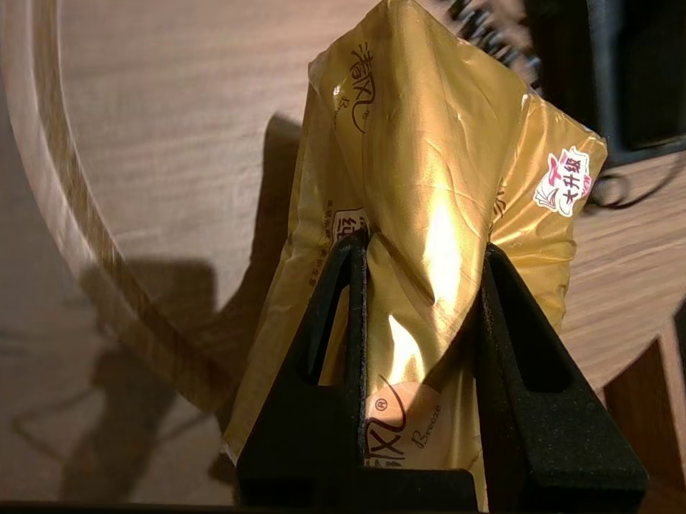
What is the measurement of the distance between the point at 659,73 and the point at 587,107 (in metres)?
0.03

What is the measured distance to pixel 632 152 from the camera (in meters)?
0.21

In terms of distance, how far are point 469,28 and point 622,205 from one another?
0.13 m

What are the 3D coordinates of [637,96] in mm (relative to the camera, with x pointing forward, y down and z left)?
(201, -74, -134)

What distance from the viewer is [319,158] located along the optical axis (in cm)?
14.5

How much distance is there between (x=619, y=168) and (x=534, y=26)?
0.09 metres

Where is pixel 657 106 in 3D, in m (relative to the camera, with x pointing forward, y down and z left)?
(0.193, -0.067, -0.139)

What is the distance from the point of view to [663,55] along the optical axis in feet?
0.61

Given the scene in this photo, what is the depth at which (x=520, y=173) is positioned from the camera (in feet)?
0.43

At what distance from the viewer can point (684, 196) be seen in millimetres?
259

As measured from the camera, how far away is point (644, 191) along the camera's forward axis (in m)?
0.25

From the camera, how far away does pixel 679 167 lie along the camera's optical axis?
10.12 inches

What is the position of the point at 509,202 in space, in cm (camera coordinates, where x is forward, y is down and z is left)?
(12.8, -1.6, -4.7)

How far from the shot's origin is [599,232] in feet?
0.81

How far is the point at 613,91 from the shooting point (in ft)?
0.67
